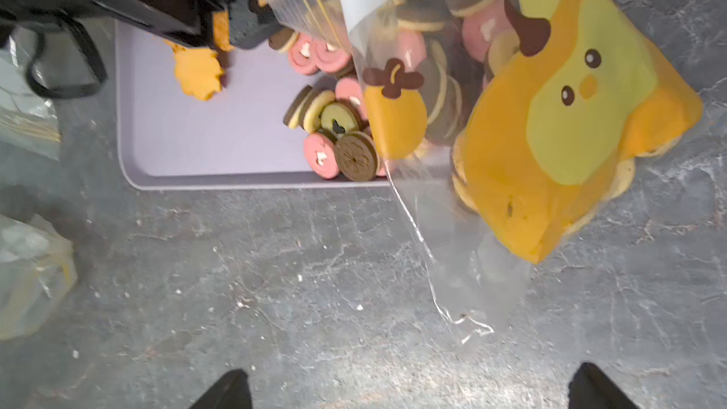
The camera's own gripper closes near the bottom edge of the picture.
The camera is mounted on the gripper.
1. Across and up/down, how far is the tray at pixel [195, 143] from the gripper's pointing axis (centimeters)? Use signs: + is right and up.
(-18.0, -3.4)
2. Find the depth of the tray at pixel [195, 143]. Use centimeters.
33.1
